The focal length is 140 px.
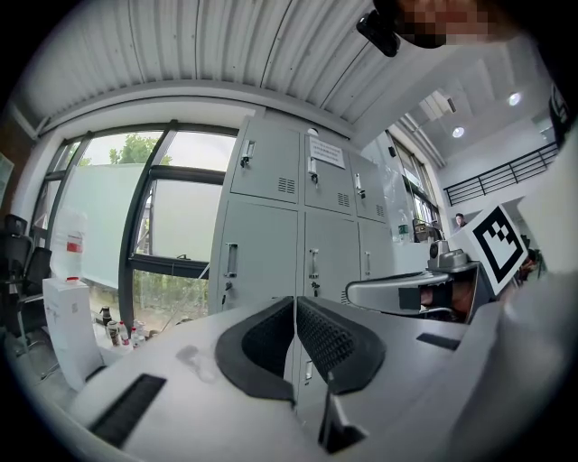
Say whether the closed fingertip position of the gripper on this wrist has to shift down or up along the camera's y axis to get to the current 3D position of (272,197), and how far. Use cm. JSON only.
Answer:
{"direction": "up", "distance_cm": 17.9}

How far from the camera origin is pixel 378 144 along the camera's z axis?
1749mm

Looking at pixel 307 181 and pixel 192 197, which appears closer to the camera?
pixel 307 181

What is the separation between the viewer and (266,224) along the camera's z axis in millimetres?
468

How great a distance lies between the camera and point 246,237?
1.427 ft

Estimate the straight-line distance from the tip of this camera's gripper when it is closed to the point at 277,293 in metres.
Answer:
0.360

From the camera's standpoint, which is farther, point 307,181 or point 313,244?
point 307,181

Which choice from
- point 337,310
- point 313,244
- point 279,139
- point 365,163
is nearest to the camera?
point 337,310

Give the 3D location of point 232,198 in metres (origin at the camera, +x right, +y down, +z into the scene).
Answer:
(-0.199, -0.113, 0.444)

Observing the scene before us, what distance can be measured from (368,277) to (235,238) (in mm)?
606

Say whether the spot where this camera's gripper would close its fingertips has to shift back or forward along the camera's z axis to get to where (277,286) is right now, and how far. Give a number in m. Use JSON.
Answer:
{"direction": "forward", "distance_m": 0.327}

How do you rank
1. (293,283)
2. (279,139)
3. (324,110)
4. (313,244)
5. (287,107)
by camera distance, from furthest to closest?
(324,110) > (287,107) > (279,139) > (313,244) > (293,283)

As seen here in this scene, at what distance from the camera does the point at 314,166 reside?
0.594m

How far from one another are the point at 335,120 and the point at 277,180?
1440 millimetres

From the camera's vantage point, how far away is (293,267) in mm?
468

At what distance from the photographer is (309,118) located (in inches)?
48.61

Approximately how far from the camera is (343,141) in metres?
1.429

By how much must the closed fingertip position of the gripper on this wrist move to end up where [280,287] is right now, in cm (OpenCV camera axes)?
(-4.1, 13.8, 32.9)

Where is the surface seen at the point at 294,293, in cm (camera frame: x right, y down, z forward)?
(1.6, 22.0, 45.0)

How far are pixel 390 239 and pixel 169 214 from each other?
1.720 metres

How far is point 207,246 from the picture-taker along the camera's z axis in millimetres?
1108

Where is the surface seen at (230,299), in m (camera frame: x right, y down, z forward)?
(-0.185, 0.214, 0.379)

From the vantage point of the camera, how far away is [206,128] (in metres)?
1.149

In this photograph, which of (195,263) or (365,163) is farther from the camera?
(195,263)

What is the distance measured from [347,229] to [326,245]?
5.55 inches

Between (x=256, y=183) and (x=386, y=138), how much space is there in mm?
2862

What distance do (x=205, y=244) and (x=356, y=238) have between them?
1.181m
